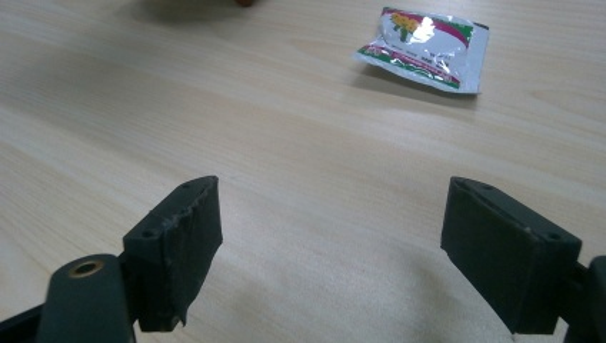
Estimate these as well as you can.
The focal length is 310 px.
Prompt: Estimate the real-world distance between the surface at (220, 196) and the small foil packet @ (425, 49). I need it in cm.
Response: About 14.2 centimetres

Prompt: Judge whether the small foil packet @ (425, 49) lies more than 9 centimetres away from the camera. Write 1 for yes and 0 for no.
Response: 1

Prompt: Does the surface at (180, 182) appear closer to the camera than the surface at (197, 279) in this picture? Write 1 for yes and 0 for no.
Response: 0

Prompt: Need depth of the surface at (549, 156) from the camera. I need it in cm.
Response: About 13.9 centimetres

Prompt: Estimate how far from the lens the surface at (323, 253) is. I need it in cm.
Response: About 12.1 centimetres

